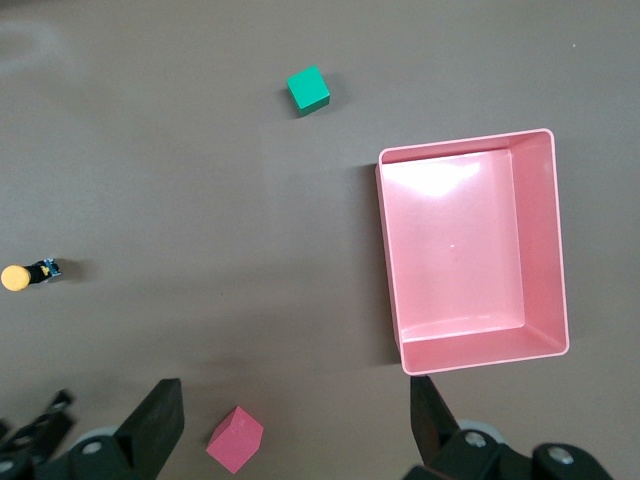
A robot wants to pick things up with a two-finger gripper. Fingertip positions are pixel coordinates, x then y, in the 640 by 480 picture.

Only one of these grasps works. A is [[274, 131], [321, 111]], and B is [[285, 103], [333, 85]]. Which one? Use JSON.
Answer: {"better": "B", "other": "finger_hits_object"}

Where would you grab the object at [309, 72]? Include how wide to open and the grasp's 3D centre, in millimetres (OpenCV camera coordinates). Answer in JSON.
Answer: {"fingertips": [[288, 103], [329, 83]], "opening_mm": 70, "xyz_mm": [-21, -229, 596]}

